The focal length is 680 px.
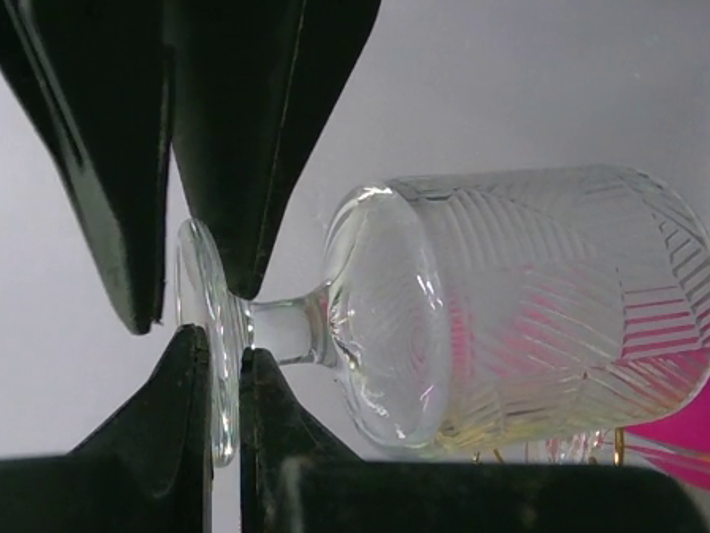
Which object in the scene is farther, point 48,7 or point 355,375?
point 355,375

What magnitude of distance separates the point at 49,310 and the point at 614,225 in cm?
80.2

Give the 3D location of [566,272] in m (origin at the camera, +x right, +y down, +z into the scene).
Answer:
(0.043, 0.001, 0.148)

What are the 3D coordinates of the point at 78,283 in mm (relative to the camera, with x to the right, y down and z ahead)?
(-351, 22, 824)

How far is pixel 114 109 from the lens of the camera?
107 millimetres

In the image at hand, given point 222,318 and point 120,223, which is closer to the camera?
point 120,223

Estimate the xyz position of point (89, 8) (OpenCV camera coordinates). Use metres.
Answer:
(-0.039, -0.038, 0.096)

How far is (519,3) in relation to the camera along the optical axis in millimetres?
867

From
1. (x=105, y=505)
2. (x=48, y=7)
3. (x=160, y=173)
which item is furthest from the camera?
(x=160, y=173)

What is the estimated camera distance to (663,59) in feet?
2.89

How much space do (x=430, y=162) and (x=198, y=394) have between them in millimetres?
789

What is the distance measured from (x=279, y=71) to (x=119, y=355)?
2.528ft

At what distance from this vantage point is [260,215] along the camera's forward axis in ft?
0.47

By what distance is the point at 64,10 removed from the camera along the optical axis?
0.309ft

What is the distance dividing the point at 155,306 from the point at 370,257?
0.05 meters

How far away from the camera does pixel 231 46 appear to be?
13.2cm

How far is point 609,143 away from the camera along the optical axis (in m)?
0.88

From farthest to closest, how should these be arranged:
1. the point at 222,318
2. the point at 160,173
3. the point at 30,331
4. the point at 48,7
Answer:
1. the point at 30,331
2. the point at 222,318
3. the point at 160,173
4. the point at 48,7

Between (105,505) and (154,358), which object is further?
(154,358)

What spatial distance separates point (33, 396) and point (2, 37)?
0.80 m

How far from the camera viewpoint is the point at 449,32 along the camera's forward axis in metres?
0.86

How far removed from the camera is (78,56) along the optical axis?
0.324ft
